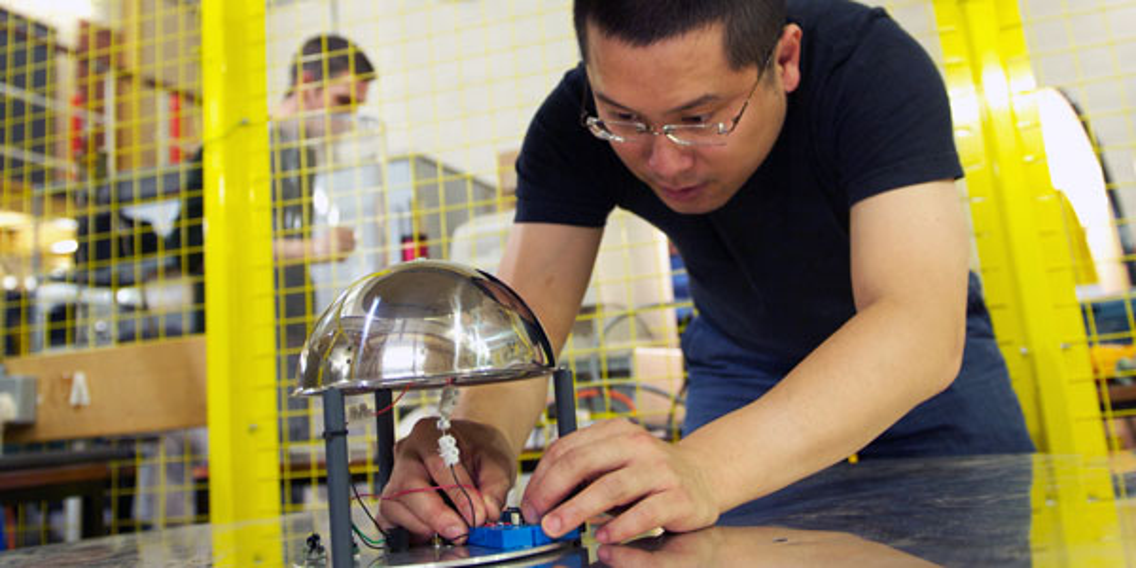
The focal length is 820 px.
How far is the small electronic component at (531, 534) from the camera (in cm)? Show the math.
Edges: (469, 530), (582, 530)
Real size ≈ 8.3 cm
Size in the image = 582 − 469 = 113 px
Distance from the camera = focal length × real size / size in the image = 820 × 8.3 / 113 = 60.2 cm
